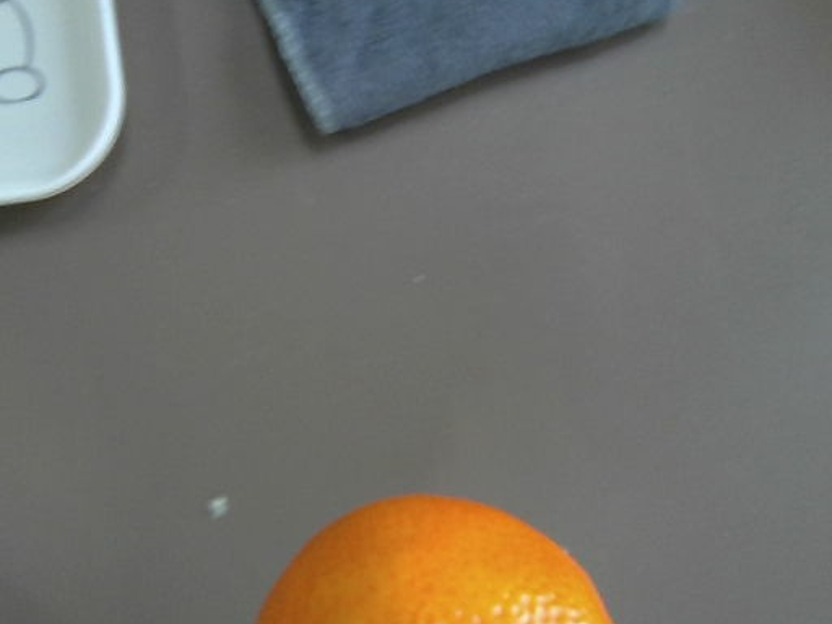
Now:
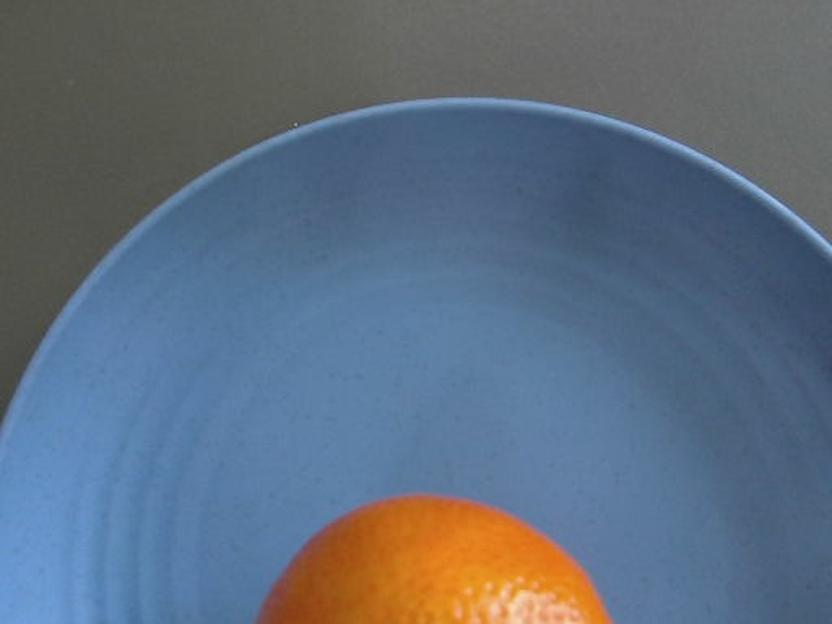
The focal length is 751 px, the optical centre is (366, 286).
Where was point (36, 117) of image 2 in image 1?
out of view
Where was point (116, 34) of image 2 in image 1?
out of view
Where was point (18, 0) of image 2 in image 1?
out of view
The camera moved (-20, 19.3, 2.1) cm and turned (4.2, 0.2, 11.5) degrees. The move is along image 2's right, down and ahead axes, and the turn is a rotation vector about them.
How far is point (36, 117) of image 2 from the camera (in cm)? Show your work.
Match in image 1: out of view, so can't triangulate
Estimated depth ≈ 22.3 cm
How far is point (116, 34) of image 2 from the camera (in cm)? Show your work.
Match in image 1: out of view, so can't triangulate
Estimated depth ≈ 22.4 cm
